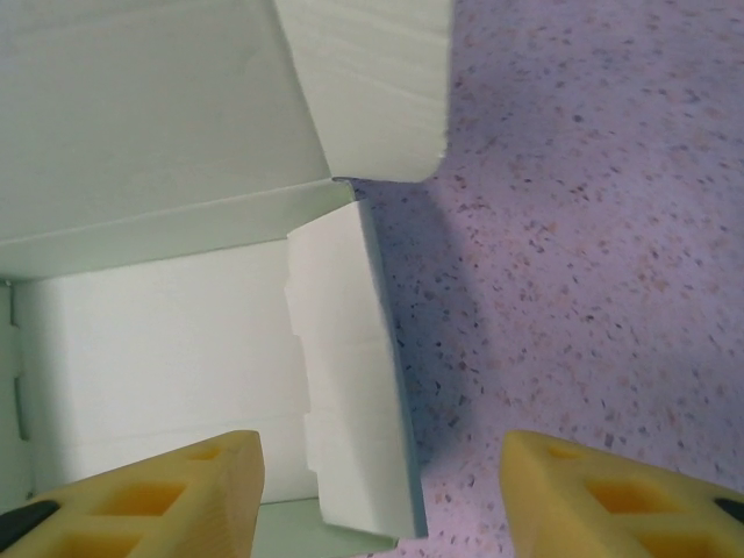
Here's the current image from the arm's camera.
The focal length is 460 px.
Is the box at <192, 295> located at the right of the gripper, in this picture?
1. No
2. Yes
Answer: 1.
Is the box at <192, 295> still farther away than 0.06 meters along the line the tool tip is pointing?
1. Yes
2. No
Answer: 1.
